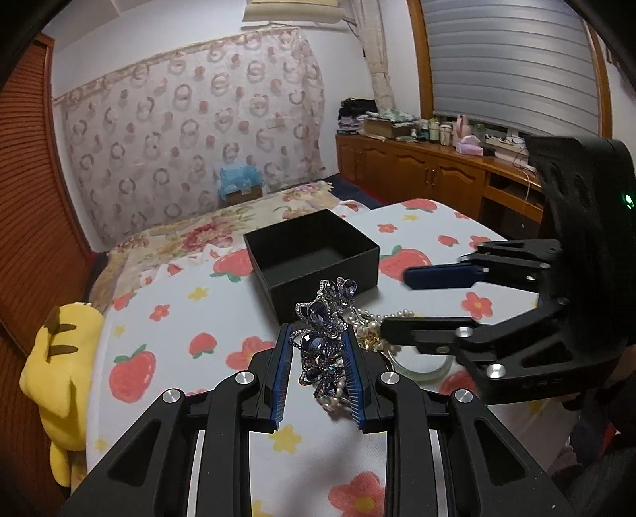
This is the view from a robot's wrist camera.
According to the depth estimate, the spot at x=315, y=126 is 1953 mm from the camera.
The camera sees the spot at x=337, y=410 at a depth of 179 mm.
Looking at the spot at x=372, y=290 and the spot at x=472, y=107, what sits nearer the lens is the spot at x=372, y=290.
